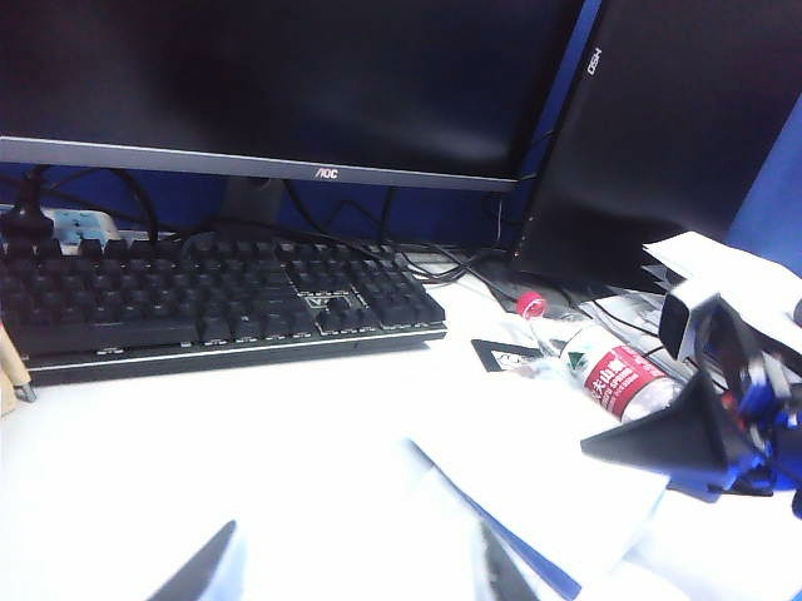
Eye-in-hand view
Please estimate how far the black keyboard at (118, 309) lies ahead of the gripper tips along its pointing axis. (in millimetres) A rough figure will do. Approx. 291 millimetres.
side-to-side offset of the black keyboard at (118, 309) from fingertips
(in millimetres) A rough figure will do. Close to 205 millimetres to the left.
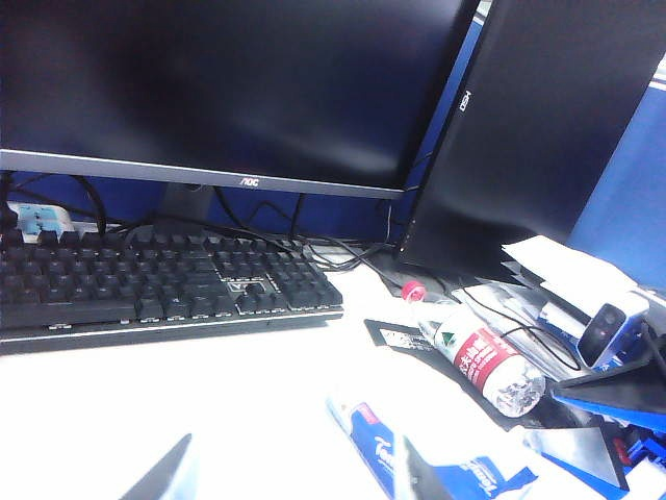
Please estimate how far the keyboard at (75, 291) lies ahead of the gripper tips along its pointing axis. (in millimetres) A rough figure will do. Approx. 277 millimetres.
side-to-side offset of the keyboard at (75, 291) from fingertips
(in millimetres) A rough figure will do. Close to 224 millimetres to the left.
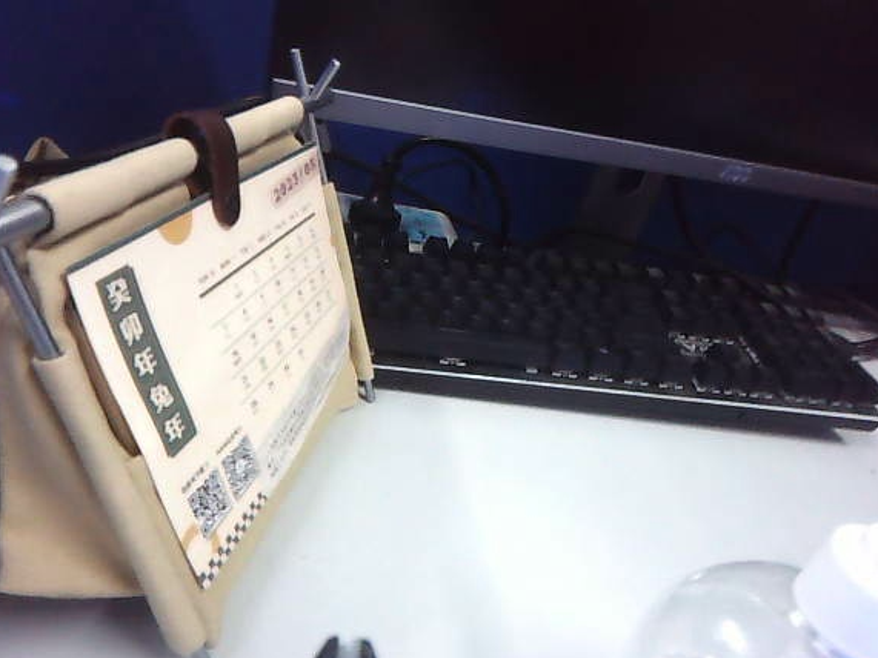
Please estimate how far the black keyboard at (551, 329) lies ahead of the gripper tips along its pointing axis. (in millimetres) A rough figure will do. Approx. 332 millimetres.
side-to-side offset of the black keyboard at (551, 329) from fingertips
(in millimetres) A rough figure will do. Close to 91 millimetres to the right.
